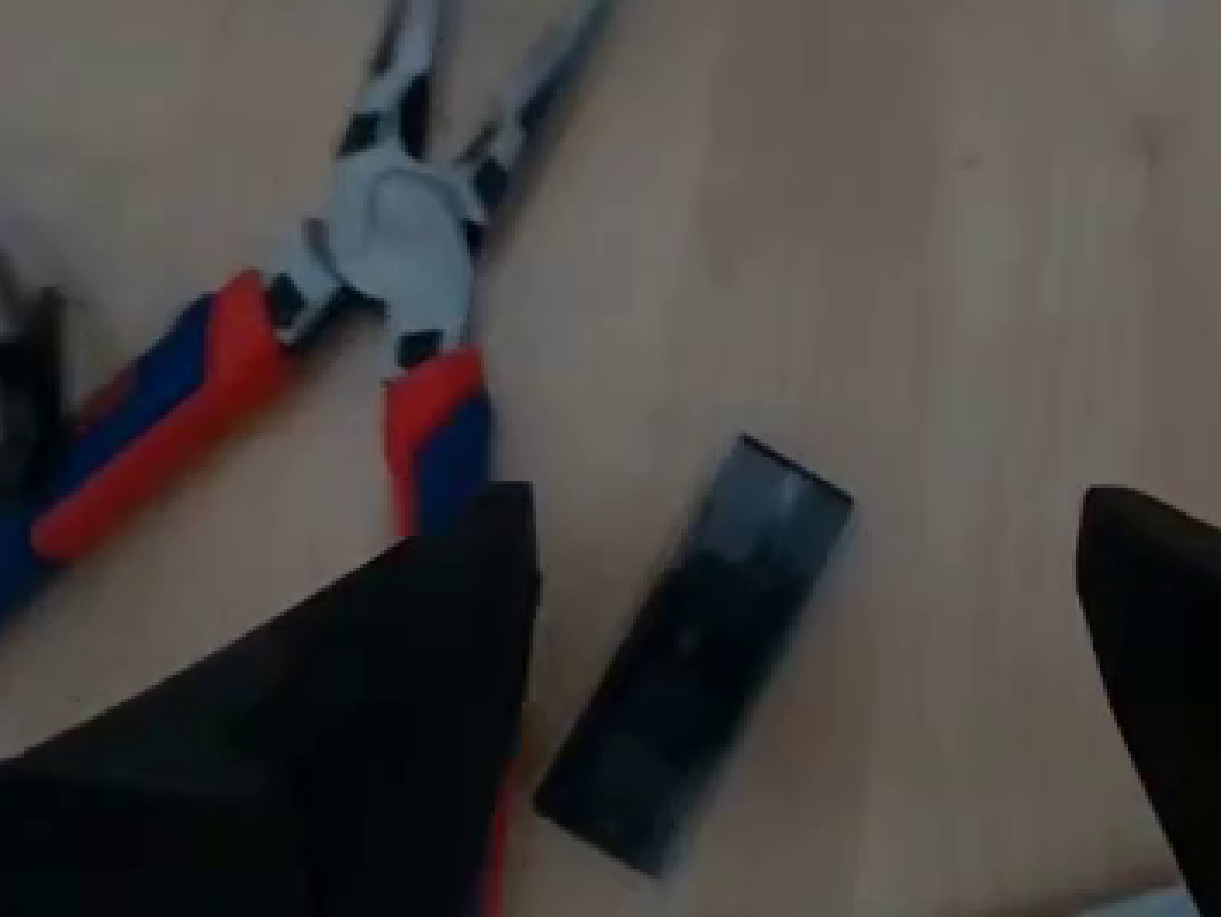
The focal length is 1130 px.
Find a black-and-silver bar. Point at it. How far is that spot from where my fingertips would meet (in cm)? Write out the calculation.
Where the fingertips would meet: at (804, 527), depth ~ 10.9 cm
Black-and-silver bar: at (696, 648), depth ~ 17.2 cm
Ahead = object depth - fingertip depth = 17.2 - 10.9 = 6.3 cm
Right of the fingertips ~ -1.0 cm
Down from the fingertips ~ 2.9 cm
Total distance = sqrt(ahead**2 + right**2 + down**2) = sqrt(6.3**2 + (-1.0)**2 + 2.9**2) = 7.0 cm
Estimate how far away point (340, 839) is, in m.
0.06
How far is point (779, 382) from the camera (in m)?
0.20
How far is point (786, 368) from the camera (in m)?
0.20
